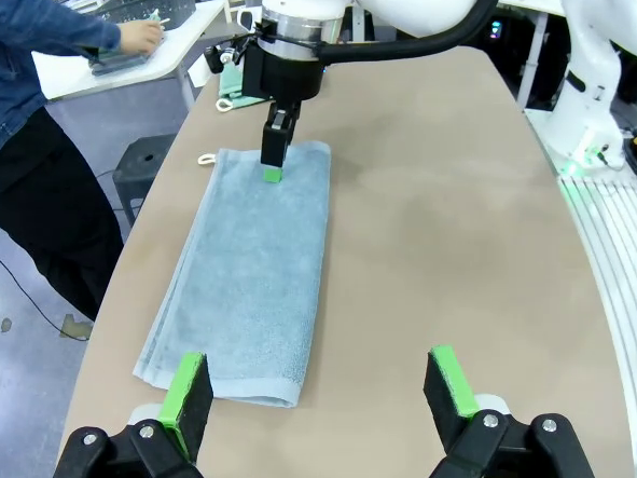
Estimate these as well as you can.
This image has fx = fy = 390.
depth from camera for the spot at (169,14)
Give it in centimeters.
98 cm
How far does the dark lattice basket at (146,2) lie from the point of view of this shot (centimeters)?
94 cm
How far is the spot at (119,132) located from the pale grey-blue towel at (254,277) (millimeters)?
2360 mm
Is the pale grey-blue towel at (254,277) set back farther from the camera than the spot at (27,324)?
no
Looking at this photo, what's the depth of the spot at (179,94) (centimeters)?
250 cm
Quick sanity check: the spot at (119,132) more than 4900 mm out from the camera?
no
